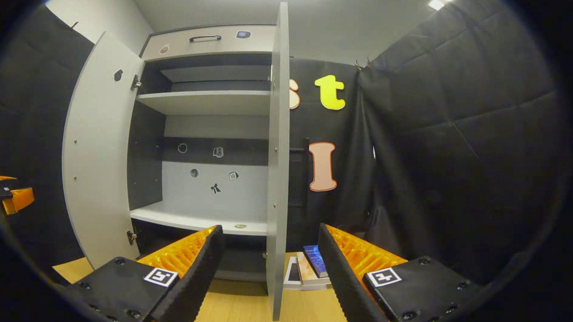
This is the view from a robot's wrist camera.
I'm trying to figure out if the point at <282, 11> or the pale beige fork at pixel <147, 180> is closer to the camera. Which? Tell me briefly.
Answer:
I'd need a view that shows the pale beige fork, and this one doesn't.
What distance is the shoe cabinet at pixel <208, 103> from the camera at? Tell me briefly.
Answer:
Looks like 22.7 inches.
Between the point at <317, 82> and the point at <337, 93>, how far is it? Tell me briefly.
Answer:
Just about 6.0 inches.
